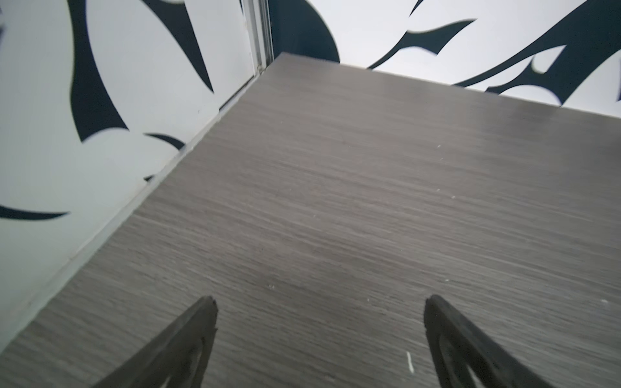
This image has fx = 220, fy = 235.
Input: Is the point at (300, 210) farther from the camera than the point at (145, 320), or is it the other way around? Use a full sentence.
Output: When the point at (300, 210) and the point at (145, 320) are compared by camera distance, the farther is the point at (300, 210).
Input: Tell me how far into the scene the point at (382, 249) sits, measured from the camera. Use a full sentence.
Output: The point at (382, 249) appears at a camera distance of 18.2 centimetres.
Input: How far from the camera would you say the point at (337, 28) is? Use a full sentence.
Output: The range from the camera to the point at (337, 28) is 39.0 centimetres.
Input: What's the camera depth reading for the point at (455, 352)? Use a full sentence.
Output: Relative to the camera, the point at (455, 352) sits at a depth of 7.5 centimetres.
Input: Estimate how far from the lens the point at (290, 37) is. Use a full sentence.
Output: The point at (290, 37) has a depth from the camera of 42.4 centimetres.
